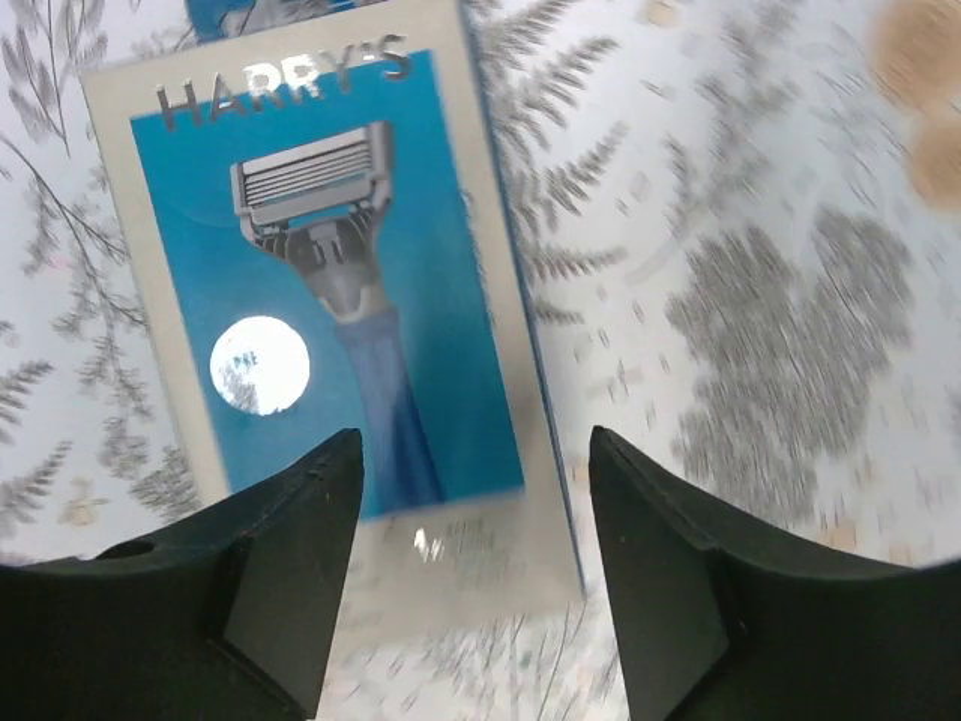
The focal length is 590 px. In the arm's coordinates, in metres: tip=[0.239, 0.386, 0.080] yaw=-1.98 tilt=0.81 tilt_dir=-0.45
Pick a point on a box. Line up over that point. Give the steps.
Box: pixel (308, 196)
Going straight down, the gripper lands at: (473, 423)
Gap right in the picture ~ -0.048 m
Gap up in the picture ~ 0.068 m
Picture right, in the arm's axes = (cos(yaw), sin(yaw)) = (cos(-1.98), sin(-1.98)) = (-0.398, -0.917)
Picture up, in the arm's axes = (-sin(yaw), cos(yaw)) = (0.917, -0.398)
Move = gap right * picture right + gap up * picture up = -0.048 * (-0.398, -0.917) + 0.068 * (0.917, -0.398) = (0.081, 0.017) m
Goal = tip + move = (0.239, 0.386) + (0.081, 0.017) = (0.320, 0.403) m
Length of the move = sqrt(0.081**2 + 0.017**2) = 0.083 m
Lined up before moving (within 0.02 m)? 0.083 >= 0.02, so no
